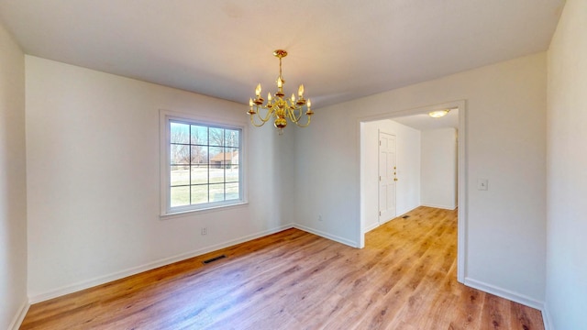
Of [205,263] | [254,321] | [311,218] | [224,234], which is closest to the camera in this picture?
[254,321]

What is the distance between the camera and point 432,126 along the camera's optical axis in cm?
580

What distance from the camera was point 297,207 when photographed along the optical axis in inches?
175

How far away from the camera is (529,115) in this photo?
6.69ft

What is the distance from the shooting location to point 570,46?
1349 millimetres

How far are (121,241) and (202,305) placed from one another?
4.46 ft

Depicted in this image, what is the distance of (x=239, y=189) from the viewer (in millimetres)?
3771

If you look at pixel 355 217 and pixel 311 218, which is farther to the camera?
pixel 311 218

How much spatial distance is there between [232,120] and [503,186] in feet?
11.7

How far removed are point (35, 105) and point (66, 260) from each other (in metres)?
1.61

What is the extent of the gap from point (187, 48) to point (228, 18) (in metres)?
0.64

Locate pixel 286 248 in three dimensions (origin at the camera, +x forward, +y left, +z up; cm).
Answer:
(338, 11, -133)

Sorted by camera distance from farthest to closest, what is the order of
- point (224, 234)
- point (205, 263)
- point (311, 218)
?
point (311, 218) → point (224, 234) → point (205, 263)

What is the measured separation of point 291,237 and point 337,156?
1.70m

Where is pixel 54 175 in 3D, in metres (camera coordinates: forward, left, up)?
(2.19, 2.45, -0.11)

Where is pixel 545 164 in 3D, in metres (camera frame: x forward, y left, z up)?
(1.97, -2.33, 0.00)

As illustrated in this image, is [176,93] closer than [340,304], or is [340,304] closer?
[340,304]

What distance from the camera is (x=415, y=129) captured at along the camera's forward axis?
6230 mm

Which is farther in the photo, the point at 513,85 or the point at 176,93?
the point at 176,93

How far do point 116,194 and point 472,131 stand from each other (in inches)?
163

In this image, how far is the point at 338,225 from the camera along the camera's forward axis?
3738 mm

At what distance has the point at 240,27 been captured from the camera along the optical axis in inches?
64.5

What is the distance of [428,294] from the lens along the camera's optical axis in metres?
2.22
